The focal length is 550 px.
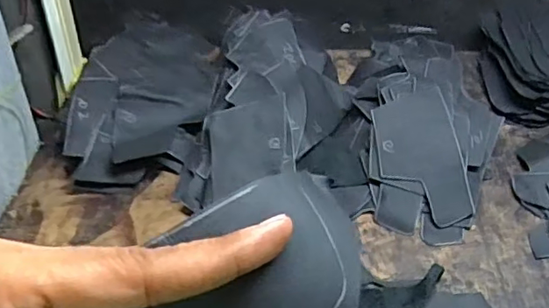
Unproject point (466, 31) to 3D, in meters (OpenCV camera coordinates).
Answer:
(0.259, -0.166, 0.717)

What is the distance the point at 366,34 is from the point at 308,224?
618 millimetres

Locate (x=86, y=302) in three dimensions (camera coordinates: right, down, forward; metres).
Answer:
(-0.048, 0.040, 0.158)

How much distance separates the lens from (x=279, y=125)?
21.52 inches

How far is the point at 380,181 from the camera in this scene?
523 millimetres

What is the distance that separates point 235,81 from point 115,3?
0.297 meters

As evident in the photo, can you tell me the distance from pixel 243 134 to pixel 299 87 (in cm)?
8.1

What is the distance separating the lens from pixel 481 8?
0.697 metres

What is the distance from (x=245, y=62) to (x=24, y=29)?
25.0 centimetres

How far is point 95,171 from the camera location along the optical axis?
22.16 inches

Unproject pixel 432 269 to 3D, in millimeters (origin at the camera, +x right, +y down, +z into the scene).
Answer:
(135, 99, 446)

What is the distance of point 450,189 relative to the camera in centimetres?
50.8

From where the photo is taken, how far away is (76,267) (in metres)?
0.159

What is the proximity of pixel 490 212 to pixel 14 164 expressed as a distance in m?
0.461

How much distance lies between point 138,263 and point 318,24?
658 mm

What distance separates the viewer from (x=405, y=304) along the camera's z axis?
1.426 feet

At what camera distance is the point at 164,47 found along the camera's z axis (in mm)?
643

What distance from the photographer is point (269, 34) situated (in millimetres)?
618
